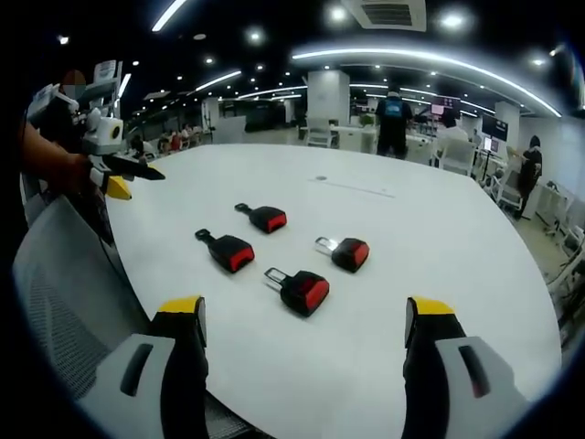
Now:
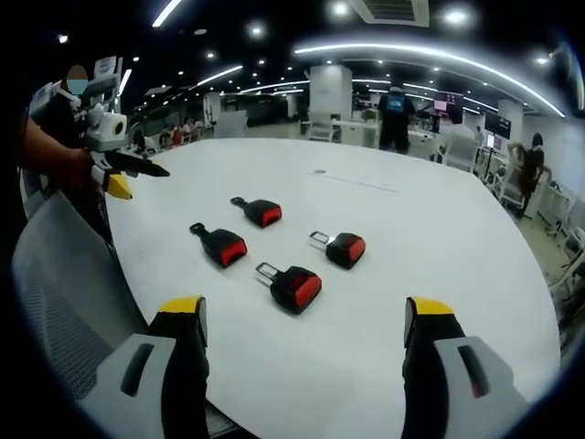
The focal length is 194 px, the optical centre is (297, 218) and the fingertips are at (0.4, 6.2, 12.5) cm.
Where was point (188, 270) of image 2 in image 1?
[194, 275]
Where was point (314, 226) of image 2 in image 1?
[319, 231]
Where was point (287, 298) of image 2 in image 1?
[297, 301]
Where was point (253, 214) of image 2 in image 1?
[258, 220]
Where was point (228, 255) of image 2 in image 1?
[237, 261]
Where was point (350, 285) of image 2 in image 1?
[355, 288]
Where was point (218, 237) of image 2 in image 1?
[226, 243]
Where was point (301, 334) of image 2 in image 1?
[308, 336]
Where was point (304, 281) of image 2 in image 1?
[313, 285]
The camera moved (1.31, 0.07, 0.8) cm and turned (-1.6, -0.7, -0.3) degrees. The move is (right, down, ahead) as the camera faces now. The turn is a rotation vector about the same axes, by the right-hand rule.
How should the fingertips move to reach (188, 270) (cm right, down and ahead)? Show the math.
Same point in image 1: (194, 275)
Lens distortion: too large to triangulate
Depth ≈ 26.4 cm
Right of the camera ≈ -17.2 cm
Down from the camera ≈ 8.2 cm
Offset = (right, down, depth) − fingertips = (-17.2, 8.2, 26.4) − (0.4, 6.2, 12.5) = (-17.6, 2.0, 13.9) cm
Between the fingers? no
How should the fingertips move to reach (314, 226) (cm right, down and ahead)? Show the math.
Same point in image 1: (319, 231)
Lens distortion: small
Without the rotation = (319, 231) rotated by (1.6, 0.7, 0.3) degrees = (321, 226)
Disparity in x = 321 − 314 = 7 px, too small to triangulate
Depth ≈ 37.3 cm
Right of the camera = (x − centre x) × depth ÷ focal length = (314 − 297) × 37.3 ÷ 194 = 3.3 cm
Down from the camera = (y − centre y) × depth ÷ focal length = (226 − 218) × 37.3 ÷ 194 = 1.5 cm
Offset = (right, down, depth) − fingertips = (3.3, 1.5, 37.3) − (0.4, 6.2, 12.5) = (2.9, -4.7, 24.8) cm
Between the fingers? no
